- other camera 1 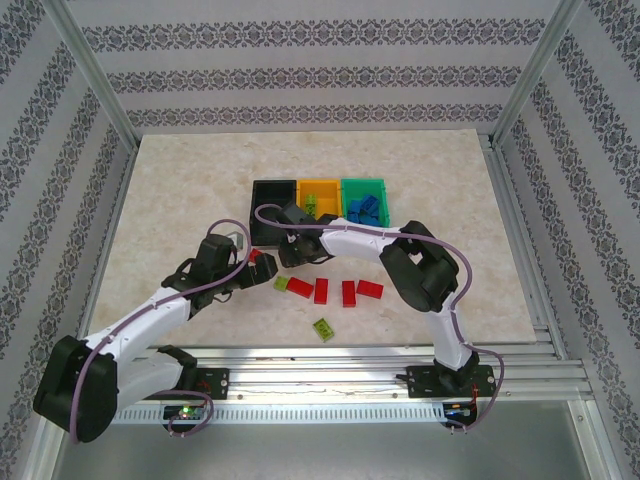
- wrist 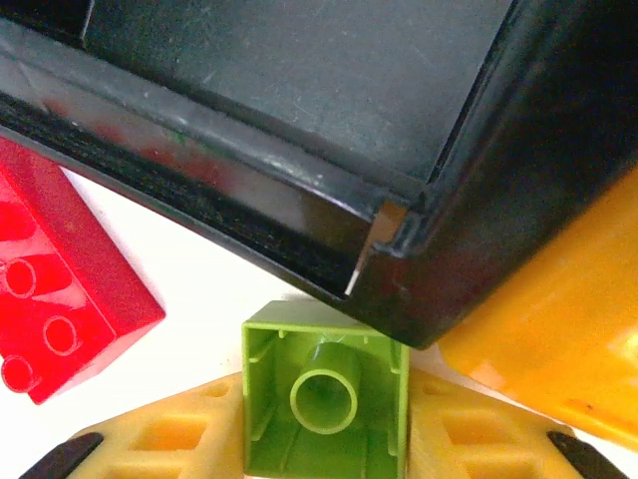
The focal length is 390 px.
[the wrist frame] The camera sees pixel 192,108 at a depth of 4.9 cm.
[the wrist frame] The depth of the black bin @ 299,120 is 9.1 cm.
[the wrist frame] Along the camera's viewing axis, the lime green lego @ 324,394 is 8.2 cm out.
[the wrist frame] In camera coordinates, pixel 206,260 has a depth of 10.2 cm.
